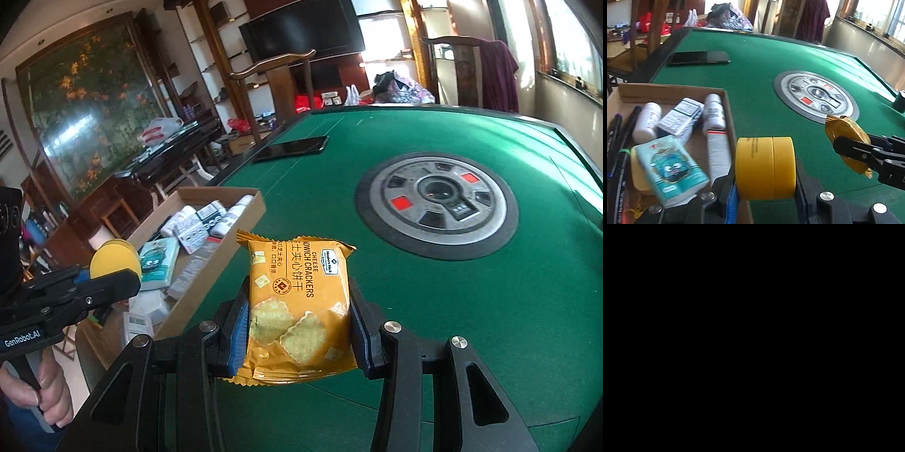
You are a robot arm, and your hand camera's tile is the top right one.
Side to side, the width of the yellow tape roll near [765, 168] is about 3.2 centimeters.
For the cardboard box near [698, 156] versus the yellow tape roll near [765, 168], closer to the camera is the yellow tape roll.
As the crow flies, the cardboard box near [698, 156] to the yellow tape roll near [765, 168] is 16.5 centimeters.
